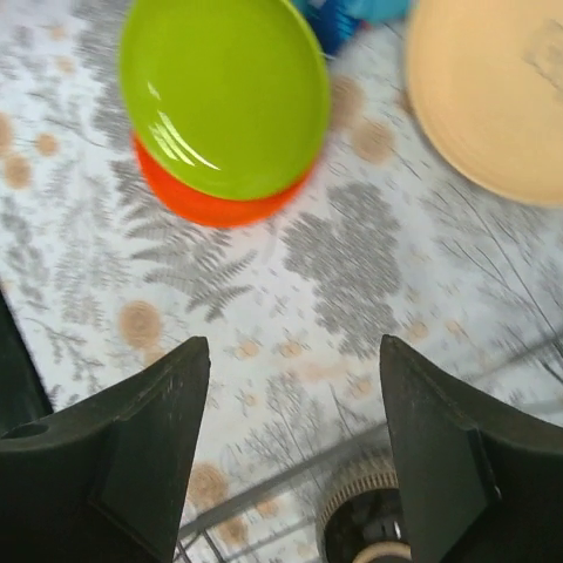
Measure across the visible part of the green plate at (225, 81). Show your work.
Physical size ~ 14.1 cm
Edges: (124, 100), (329, 100)
Size in the image = 329 - 124 = 205 px
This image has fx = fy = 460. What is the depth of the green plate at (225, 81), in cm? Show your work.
Distance = focal length * physical size / size in the image = 460 * 14.1 / 205 = 31.6 cm
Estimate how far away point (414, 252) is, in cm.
33.6
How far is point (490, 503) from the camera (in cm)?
6.4
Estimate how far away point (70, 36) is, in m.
0.379
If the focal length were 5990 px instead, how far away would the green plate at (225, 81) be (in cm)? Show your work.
Distance = focal length * physical size / size in the image = 5990 * 14.1 / 205 = 412.0 cm
